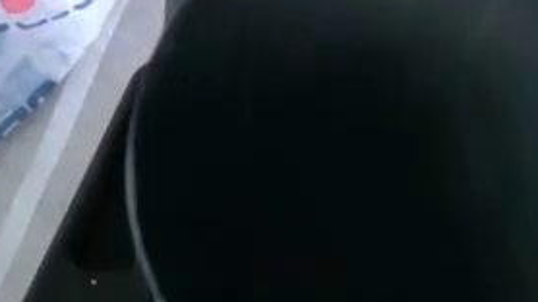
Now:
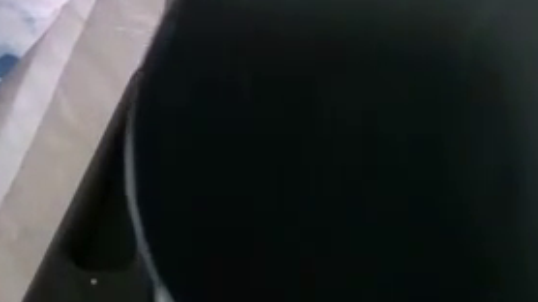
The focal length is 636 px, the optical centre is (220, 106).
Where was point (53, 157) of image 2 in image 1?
[82, 153]
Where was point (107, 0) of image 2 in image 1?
[117, 40]
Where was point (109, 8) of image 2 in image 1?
[119, 46]
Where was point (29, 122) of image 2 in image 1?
[65, 128]
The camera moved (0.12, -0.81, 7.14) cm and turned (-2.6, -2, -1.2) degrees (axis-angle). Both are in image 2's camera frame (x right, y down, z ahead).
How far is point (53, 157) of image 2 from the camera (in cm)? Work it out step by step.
Same point in image 1: (82, 153)
Lens distortion: small
Corrected for the turn = (82, 153) rotated by (2.6, 2, 1.2) degrees = (105, 121)
Shift in x = 105 - 53 = 52 px
Pixels from centre = 105 - 220 = -115 px
Depth = (focal length · move right - pixels from centre · move ahead) / shift = (636 · 0.12 - (-115) · 7.14) / 52 = (76.32 - (-821.1)) / 52 = 897.42 / 52 = 17.3 cm
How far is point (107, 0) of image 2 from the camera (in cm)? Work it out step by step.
Same point in image 1: (117, 40)
Lens distortion: small
Corrected for the turn = (117, 40) rotated by (2.6, 2, 1.2) degrees = (141, 9)
Shift in x = 141 - 107 = 34 px
Pixels from centre = 141 - 220 = -79 px
Depth = (focal length · move right - pixels from centre · move ahead) / shift = (636 · 0.12 - (-79) · 7.14) / 34 = (76.32 - (-564.06)) / 34 = 640.38 / 34 = 18.8 cm
